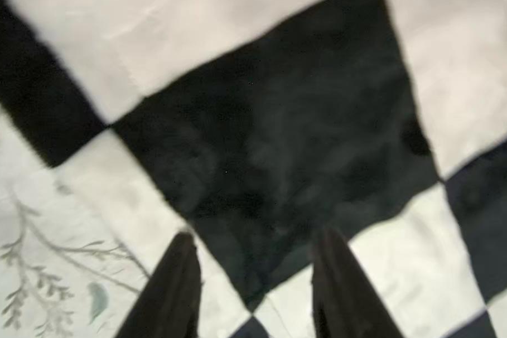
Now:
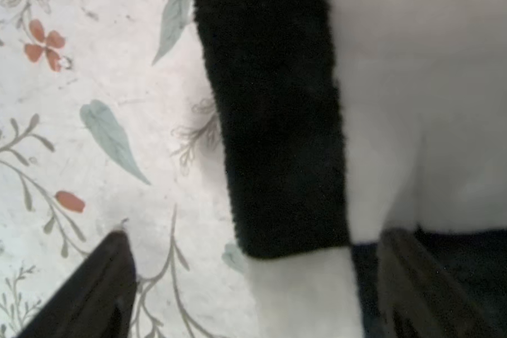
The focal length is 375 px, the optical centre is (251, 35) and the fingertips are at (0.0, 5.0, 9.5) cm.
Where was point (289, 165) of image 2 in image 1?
[47, 101]
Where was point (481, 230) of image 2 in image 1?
[173, 80]
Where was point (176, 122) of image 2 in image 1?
out of view
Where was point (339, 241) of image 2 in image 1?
[101, 127]
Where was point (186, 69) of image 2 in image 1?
out of view
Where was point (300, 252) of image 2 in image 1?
[82, 146]
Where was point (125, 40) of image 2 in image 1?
out of view
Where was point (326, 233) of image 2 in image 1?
[91, 127]
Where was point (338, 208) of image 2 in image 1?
[89, 110]
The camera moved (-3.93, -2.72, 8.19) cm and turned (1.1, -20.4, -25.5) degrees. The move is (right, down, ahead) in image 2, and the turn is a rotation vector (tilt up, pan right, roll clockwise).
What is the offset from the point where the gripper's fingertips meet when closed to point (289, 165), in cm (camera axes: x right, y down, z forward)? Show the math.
Match in image 1: (47, 101)
Lens distortion: small
Corrected for the turn = (47, 101) rotated by (-1.1, 20.4, 25.5) degrees = (185, 44)
Parallax in y = 44 - 165 = -121 px
Pixels from centre = 44 - 35 = 9 px
Depth = (focal length × move down - pixels from centre × move ahead) / parallax = (375 × (-2.72) - 9 × 8.19) / (-121) = (-1020 - 73.71) / (-121) = -1093.71 / (-121) = 9.0 cm
Right of the camera ≈ 0.9 cm
Down from the camera ≈ 2.9 cm
Offset = (right, down, depth) - fingertips = (0.9, 2.9, 9.0) - (0.0, 5.0, 9.5) = (0.9, -2.1, -0.5) cm
Between the fingers? no
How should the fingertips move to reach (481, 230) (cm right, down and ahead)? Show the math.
Match in image 1: (173, 80)
Lens distortion: small
Corrected for the turn = (173, 80) rotated by (-1.1, 20.4, 25.5) degrees = (290, 78)
Parallax in x = 290 - 481 = -191 px
Pixels from centre = 290 - 251 = 39 px
Depth = (focal length × move right - pixels from centre × move ahead) / parallax = (375 × (-3.93) - 39 × 8.19) / (-191) = (-1473.75 - 319.41) / (-191) = -1793.16 / (-191) = 9.4 cm
Right of the camera ≈ 5.8 cm
Down from the camera ≈ 4.6 cm
Offset = (right, down, depth) - fingertips = (5.8, 4.6, 9.4) - (0.0, 5.0, 9.5) = (5.8, -0.4, -0.1) cm
Between the fingers? no
